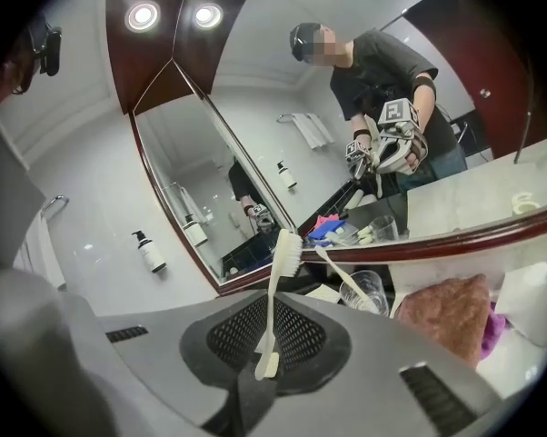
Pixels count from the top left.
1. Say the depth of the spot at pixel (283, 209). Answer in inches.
Estimated at 30 inches.
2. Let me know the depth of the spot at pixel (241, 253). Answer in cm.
Estimated at 168 centimeters.
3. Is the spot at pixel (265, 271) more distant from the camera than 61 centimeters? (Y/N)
N
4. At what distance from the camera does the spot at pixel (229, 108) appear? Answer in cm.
The spot at pixel (229, 108) sits about 76 centimeters away.
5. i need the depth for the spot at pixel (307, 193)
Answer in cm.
I'd estimate 90 centimeters.
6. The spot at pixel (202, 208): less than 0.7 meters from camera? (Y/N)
N
